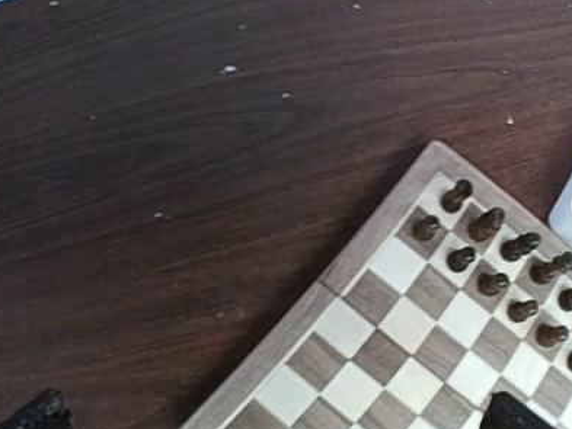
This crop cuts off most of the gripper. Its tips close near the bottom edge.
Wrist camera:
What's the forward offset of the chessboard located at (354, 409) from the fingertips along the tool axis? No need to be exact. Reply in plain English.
14cm forward.
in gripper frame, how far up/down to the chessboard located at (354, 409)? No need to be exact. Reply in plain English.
The gripper should go 17cm down.
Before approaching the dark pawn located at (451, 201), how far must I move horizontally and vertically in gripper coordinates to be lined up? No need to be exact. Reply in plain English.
It's 12cm to the right and 7cm down.
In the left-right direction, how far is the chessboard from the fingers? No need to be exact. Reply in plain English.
My estimate is 5cm to the right.
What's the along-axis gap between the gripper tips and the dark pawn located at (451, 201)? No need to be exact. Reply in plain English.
About 24cm along the axis.
